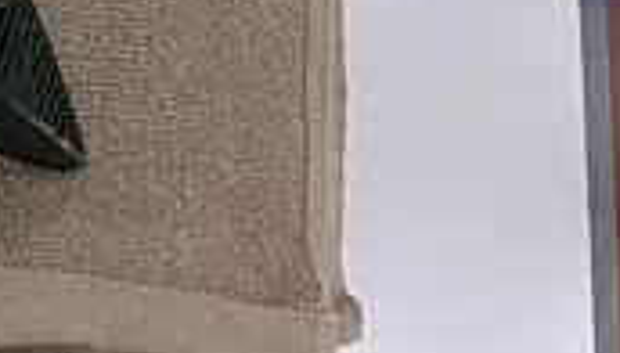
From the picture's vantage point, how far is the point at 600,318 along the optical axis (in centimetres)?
192.2

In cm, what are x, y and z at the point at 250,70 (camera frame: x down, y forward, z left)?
(-3.3, 25.0, 1.8)

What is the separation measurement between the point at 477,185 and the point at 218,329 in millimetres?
144

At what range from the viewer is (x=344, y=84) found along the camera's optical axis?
279 millimetres

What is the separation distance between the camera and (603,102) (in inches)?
79.40

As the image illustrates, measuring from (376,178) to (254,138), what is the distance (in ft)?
0.193

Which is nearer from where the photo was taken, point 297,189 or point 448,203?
point 297,189

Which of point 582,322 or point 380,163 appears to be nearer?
point 380,163

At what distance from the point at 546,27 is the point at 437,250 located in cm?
12.8

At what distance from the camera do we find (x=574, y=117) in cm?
37.2

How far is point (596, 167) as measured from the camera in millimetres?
1965

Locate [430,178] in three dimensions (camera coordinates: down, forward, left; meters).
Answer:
(0.001, 0.306, -0.047)

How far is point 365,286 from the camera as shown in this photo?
0.278 metres

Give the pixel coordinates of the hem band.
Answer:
(5, 315)

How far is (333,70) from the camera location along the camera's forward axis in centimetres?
27.4

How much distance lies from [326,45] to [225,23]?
40mm

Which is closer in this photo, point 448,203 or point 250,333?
point 250,333

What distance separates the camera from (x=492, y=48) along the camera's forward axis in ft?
1.108
